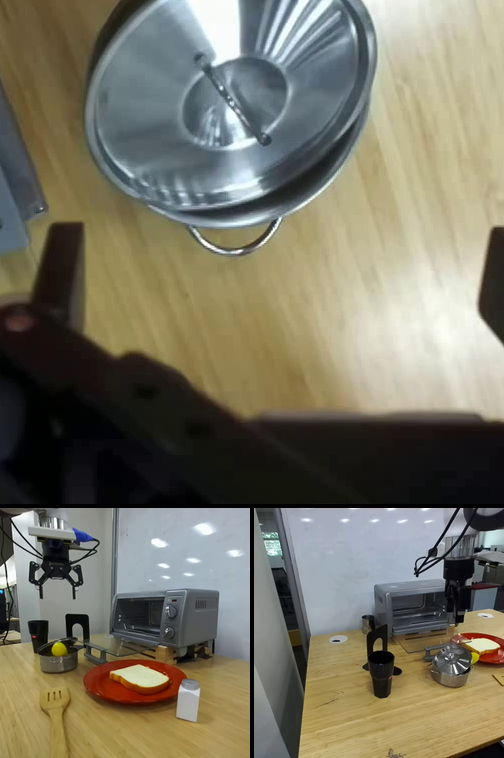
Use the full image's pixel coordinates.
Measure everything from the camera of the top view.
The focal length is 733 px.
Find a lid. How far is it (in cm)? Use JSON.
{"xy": [153, 139], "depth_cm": 29.7}
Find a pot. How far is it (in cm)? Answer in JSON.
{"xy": [239, 219], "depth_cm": 32.5}
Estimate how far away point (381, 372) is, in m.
0.42
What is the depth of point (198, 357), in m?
0.42
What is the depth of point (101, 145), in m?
0.30
